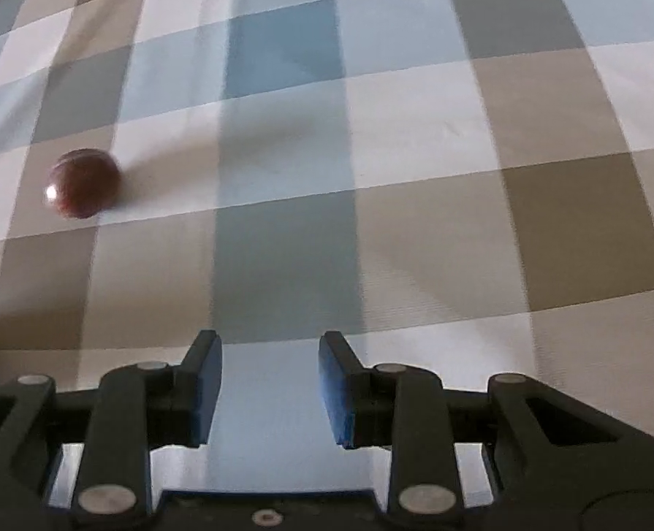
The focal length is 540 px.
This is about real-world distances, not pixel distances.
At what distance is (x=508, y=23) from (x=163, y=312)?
224mm

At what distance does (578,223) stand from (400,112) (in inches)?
3.80

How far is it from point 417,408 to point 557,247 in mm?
150

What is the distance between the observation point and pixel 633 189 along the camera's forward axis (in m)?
0.209

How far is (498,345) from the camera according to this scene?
199 millimetres

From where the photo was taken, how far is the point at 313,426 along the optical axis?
0.201 m

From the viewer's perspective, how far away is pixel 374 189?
234mm

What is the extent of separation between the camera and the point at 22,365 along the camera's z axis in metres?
0.232

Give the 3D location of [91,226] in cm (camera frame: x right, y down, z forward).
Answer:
(-11.8, -1.8, 25.6)

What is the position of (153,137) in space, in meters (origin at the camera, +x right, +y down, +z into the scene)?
(-0.090, -0.067, 0.270)

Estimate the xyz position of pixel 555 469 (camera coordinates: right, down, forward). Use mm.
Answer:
(30, 27, 63)

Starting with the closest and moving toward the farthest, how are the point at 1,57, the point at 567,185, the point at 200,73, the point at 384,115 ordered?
the point at 567,185, the point at 384,115, the point at 200,73, the point at 1,57

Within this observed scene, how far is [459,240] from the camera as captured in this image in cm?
21.8

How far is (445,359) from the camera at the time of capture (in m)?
0.201

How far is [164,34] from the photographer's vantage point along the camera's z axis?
11.87 inches

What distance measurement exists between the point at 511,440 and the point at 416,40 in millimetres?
234

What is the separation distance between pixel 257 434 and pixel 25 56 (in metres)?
0.312

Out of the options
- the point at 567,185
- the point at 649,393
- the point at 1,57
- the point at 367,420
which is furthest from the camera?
the point at 1,57

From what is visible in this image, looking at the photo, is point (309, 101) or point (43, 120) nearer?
point (309, 101)

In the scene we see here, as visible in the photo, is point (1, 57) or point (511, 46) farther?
point (1, 57)

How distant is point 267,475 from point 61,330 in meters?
0.120

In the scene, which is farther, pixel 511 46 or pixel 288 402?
pixel 511 46

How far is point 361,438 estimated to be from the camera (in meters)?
0.100
